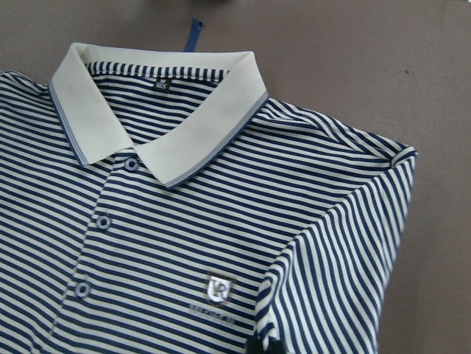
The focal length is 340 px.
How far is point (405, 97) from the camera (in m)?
0.269
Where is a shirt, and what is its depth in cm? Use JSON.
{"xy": [187, 212], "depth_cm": 25.7}
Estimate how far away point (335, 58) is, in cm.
28.7
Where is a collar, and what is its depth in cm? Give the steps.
Position in the image: (174, 156)
Edge pixels: (57, 112), (247, 121)
Span in pixels = √((247 − 57)² + (121 − 112)²) = 190 px
Actual span ≈ 16.1 cm
Distance from the camera = focal length × actual span / span in pixels = 340 × 16.1 / 190 = 28.8 cm
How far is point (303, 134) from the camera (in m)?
0.264
